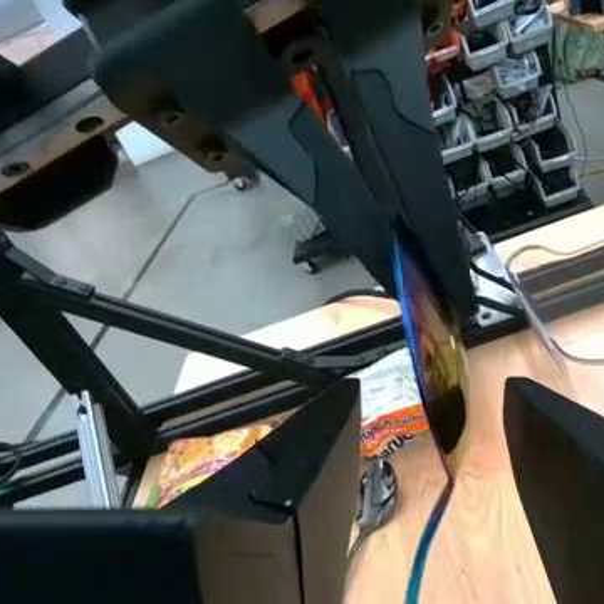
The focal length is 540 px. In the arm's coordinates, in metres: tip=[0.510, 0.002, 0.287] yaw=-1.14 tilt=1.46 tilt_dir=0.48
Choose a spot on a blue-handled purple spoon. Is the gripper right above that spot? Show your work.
Blue-handled purple spoon: pixel (430, 363)
Where the gripper would land: (430, 397)
Error right in the picture ≈ 0.003 m
Error up in the picture ≈ 0.002 m
Picture right, in the arm's axes = (cos(yaw), sin(yaw)) = (cos(-1.14), sin(-1.14)) = (0.418, -0.909)
Picture up, in the arm's axes = (-sin(yaw), cos(yaw)) = (0.909, 0.418)
Move = error right × picture right + error up × picture up = 0.003 × (0.418, -0.909) + 0.002 × (0.909, 0.418) = (0.003, -0.002) m
New position = tip + move = (0.510, 0.002) + (0.003, -0.002) = (0.513, 0.000) m
Distance to move = √(0.003² + (-0.002)²) = 0.004 m
Lined up (within 0.02 m)? 0.004 < 0.02, so yes
